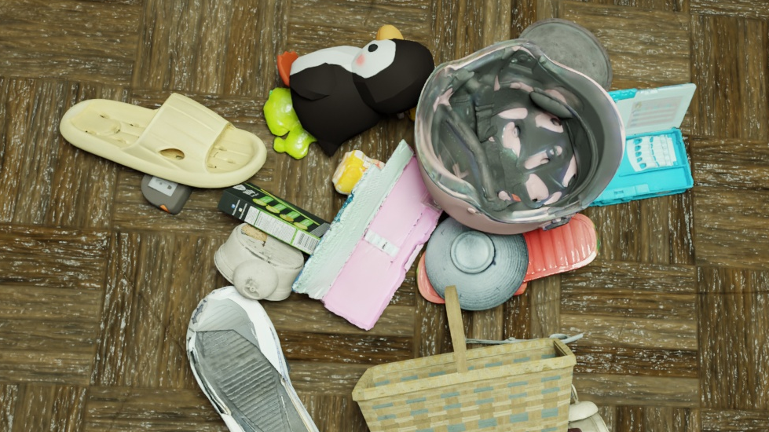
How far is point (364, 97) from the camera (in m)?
0.858
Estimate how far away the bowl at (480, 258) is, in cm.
91.8
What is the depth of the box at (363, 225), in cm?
91.3
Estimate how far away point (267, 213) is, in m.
0.918
